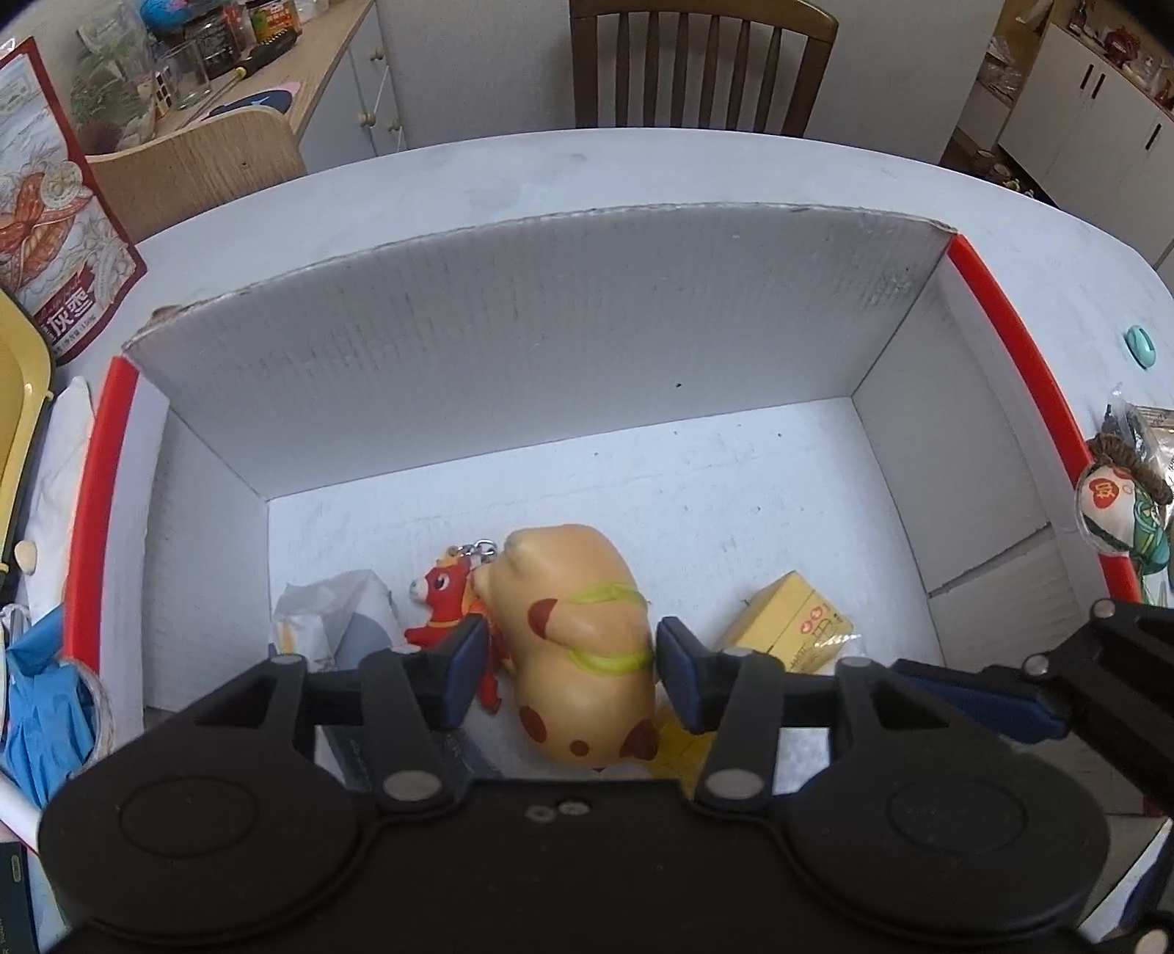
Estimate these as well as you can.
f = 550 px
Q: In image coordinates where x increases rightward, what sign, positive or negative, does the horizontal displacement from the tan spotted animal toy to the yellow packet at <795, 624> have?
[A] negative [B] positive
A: B
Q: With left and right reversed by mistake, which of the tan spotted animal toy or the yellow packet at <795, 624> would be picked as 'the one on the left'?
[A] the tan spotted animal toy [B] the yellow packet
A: B
